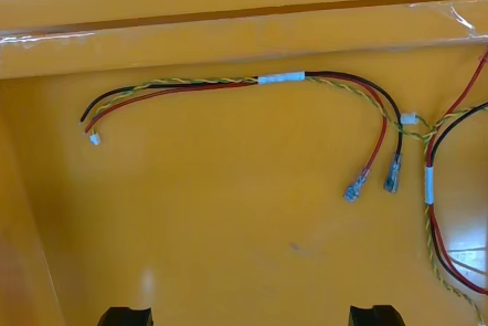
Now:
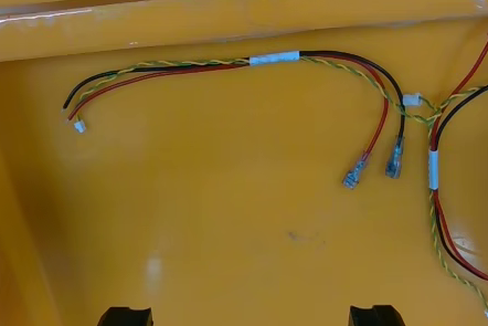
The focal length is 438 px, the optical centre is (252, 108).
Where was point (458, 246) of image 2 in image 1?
[453, 260]
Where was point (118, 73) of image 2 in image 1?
[134, 89]
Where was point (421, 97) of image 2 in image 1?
[417, 116]
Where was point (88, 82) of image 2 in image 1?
[105, 97]
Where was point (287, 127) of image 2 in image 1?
[292, 143]
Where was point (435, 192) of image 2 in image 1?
[431, 207]
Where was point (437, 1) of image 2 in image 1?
[433, 29]
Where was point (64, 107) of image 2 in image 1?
[81, 120]
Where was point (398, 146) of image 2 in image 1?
[395, 162]
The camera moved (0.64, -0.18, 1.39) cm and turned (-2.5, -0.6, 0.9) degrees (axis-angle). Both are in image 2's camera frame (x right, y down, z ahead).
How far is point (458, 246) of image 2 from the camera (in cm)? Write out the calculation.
Same point in image 1: (453, 260)
Lens distortion: small
Without the rotation = (453, 260) rotated by (2.5, 0.6, -0.9) degrees = (458, 236)
Disparity in y = 236 - 246 = -10 px
Pixels from centre = 236 - 108 = 128 px
Depth = (focal length * move down - pixels from centre * move ahead) / disparity = (438 * (-0.18) - 128 * 1.39) / (-10) = (-78.84 - 177.92) / (-10) = -256.76 / (-10) = 25.7 cm
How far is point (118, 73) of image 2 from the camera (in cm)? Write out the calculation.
Same point in image 1: (134, 89)
Lens distortion: small
Without the rotation = (134, 89) rotated by (2.5, 0.6, -0.9) degrees = (138, 72)
Disparity in x = 138 - 118 = 20 px
Pixels from centre = 138 - 252 = -114 px
Depth = (focal length * move right - pixels from centre * move ahead) / disparity = (438 * 0.64 - (-114) * 1.39) / 20 = (280.32 - (-158.46)) / 20 = 438.78 / 20 = 21.9 cm
